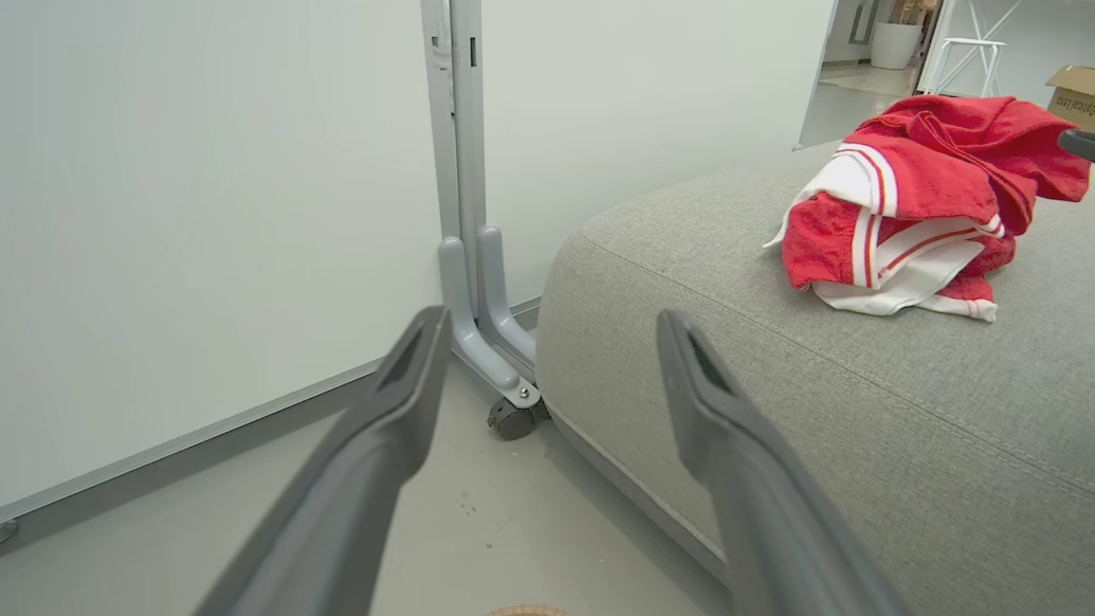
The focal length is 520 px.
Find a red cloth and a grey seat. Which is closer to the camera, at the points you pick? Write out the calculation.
Red cloth: at (934, 178), depth ≈ 36.4 cm
Grey seat: at (1005, 440), depth ≈ 30.6 cm
Comparison: 30.6 < 36.4
Closer to the camera: grey seat
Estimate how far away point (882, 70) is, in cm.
454.3
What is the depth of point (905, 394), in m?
0.341
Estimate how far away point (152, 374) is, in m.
0.573
